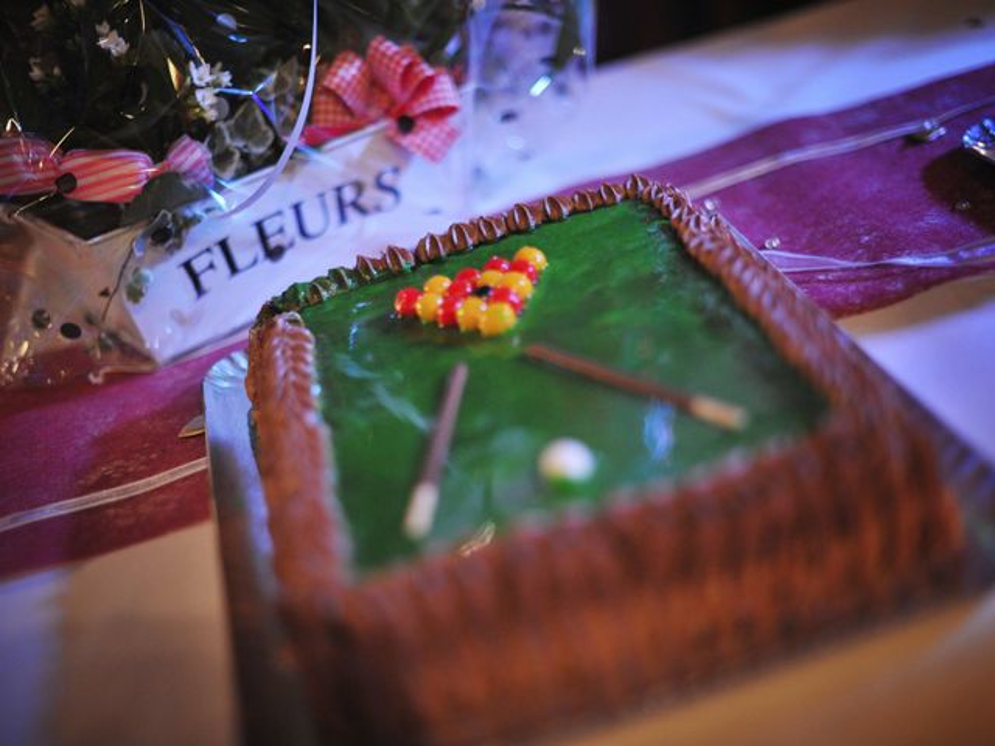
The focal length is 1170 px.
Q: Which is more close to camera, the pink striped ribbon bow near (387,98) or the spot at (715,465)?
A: The spot at (715,465), it seems.
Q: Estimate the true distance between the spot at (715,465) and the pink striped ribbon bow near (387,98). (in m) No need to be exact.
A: Estimated: 0.35 m.
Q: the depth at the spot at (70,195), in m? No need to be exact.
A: Roughly 0.62 m from the viewpoint.
